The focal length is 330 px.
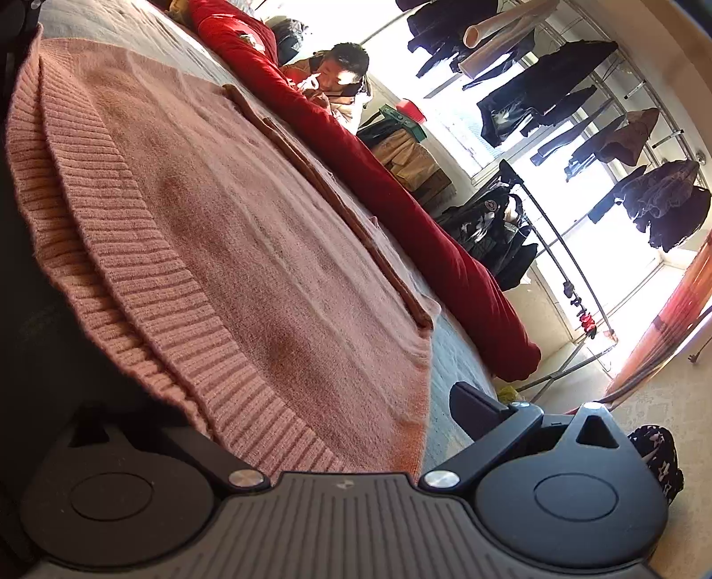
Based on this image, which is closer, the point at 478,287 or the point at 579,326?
the point at 478,287

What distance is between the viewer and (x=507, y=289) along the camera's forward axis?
1999 mm

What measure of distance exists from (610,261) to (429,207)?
1721mm

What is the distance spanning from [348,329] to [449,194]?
1.971 meters

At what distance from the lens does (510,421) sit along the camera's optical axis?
0.252 ft

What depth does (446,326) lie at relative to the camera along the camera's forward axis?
61.9 cm

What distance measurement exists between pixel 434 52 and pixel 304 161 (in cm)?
220.2

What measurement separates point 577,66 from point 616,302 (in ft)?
6.518

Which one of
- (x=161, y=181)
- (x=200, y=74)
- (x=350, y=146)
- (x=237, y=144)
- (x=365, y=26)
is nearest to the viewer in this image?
(x=161, y=181)

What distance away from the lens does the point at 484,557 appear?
0.035 metres

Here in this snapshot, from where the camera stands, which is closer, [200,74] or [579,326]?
[200,74]

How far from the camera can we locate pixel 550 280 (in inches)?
88.10

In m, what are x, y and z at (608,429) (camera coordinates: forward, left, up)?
(0.062, -0.070, -0.033)

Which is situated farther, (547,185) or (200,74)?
(547,185)

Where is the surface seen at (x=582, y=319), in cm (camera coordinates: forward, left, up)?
(206.0, -182.5, -9.9)

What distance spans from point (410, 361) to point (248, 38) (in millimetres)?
1164

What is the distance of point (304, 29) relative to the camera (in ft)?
5.327

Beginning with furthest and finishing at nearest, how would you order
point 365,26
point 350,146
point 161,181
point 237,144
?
point 365,26 > point 350,146 > point 237,144 > point 161,181

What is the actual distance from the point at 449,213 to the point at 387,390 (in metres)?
1.978

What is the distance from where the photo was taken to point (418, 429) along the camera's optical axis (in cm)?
21.5

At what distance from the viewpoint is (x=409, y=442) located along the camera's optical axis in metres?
0.201

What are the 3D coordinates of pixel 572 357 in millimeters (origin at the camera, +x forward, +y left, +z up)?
(2014, -1691, -379)

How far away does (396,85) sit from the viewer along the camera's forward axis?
219.3cm
